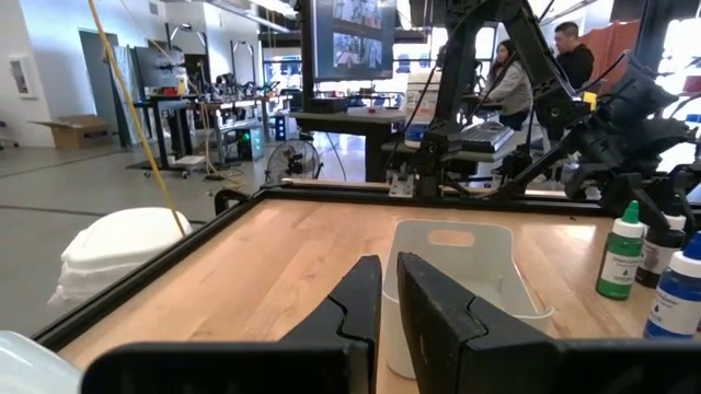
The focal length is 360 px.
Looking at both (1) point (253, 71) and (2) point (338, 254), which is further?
(1) point (253, 71)

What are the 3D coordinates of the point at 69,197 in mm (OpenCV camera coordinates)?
(-2801, -39, 3471)

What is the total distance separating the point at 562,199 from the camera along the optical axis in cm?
75.0

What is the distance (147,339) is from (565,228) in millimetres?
670

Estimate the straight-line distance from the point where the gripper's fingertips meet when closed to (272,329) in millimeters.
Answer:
315

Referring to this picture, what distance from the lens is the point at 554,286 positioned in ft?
1.507

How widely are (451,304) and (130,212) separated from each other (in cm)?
155.3

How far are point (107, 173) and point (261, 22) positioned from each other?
2781 millimetres

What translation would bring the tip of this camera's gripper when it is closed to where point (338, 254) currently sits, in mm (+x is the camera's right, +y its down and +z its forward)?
(-32, 64, 445)

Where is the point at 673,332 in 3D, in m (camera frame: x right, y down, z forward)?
(0.309, 0.126, 0.340)

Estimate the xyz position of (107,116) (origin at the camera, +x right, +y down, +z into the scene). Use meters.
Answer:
(-3.892, -1.349, 5.581)

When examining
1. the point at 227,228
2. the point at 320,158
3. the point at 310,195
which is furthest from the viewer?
the point at 320,158

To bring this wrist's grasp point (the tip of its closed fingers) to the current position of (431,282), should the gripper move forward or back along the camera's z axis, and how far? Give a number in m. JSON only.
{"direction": "back", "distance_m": 0.027}

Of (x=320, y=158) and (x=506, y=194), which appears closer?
(x=506, y=194)

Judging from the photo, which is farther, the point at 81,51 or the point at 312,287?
the point at 81,51

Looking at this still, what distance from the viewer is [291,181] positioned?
890 mm

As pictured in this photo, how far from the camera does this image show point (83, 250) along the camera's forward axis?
107.8 cm

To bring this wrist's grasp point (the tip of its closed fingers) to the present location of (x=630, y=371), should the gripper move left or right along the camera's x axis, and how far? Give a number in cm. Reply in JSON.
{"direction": "right", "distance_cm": 1.9}

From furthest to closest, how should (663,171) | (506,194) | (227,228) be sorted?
(506,194) > (227,228) > (663,171)

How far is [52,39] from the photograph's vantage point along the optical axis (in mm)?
4927

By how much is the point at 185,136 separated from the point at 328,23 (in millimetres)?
3580

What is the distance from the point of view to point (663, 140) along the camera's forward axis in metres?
0.455

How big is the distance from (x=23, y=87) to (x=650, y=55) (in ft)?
22.448

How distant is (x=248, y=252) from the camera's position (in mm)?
565

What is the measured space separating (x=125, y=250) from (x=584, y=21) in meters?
4.589

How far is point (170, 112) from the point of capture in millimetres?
4085

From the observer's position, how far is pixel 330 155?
11.853ft
